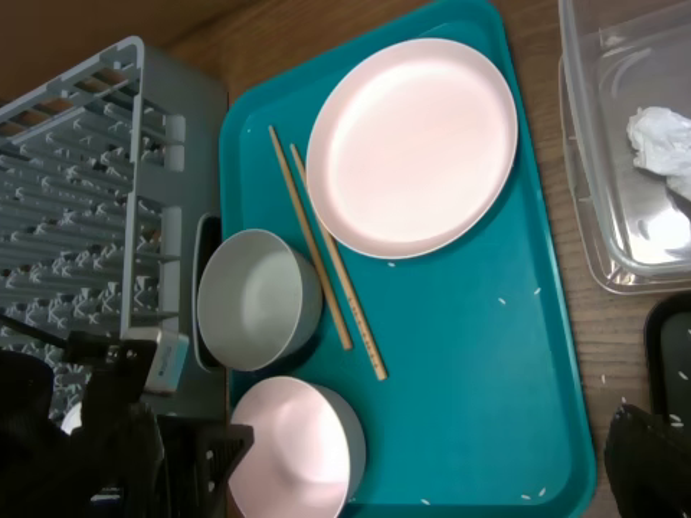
> Quick one: in the image, is the teal tray at (472, 416) right of the bowl at (258, 301) or left of it?
Right.
> which way does the plate at (415, 134) move in the image to get to the bowl at (258, 301), up or down?
Down.
> To land on the teal tray at (472, 416), should the bowl at (258, 301) move up or down on screen?
Down.
> Is the plate at (415, 134) less than 3.1 inches wide? (yes/no)
No.
> hey, in this photo is the plate at (415, 134) on the left or right side of the bowl at (258, 301)?
Right.
